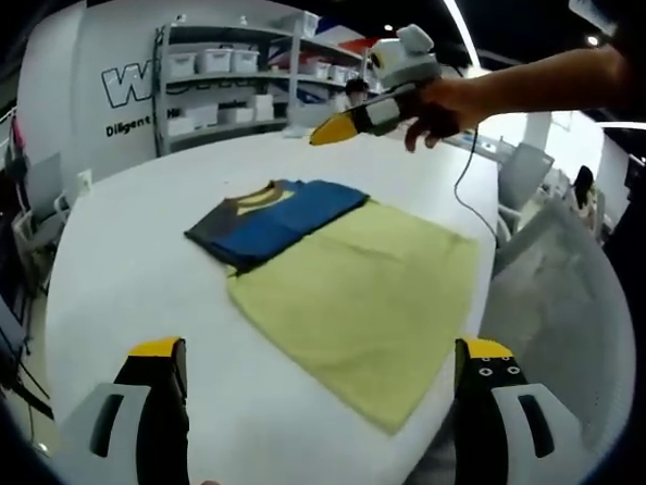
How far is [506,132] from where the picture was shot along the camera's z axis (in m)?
3.624

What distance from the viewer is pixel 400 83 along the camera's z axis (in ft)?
0.678

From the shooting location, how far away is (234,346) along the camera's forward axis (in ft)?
0.643

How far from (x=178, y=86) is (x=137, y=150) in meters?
0.830

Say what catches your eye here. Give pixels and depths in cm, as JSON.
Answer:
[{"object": "garment", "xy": [274, 215], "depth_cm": 39.2}, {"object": "white desk", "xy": [135, 272], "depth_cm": 25.2}, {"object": "yellow-green template", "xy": [365, 296], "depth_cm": 26.5}]

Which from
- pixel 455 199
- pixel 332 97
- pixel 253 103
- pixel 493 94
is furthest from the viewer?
pixel 332 97

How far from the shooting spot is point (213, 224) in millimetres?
358

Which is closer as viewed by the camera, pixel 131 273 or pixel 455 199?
pixel 131 273

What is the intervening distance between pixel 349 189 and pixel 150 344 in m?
0.459

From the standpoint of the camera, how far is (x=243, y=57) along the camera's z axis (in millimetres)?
1635

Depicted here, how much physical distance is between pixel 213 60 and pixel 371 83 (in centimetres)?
302.1

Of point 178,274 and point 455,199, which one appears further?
point 455,199

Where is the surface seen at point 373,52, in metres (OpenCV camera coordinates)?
(0.061, -0.229, 0.205)

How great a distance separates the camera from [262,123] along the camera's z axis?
2.207 m

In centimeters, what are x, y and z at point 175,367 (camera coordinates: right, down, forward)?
(-6.3, 5.3, 7.3)

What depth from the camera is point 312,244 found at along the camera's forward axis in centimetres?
34.0

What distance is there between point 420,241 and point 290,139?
88.0 centimetres

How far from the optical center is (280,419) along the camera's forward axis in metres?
0.144
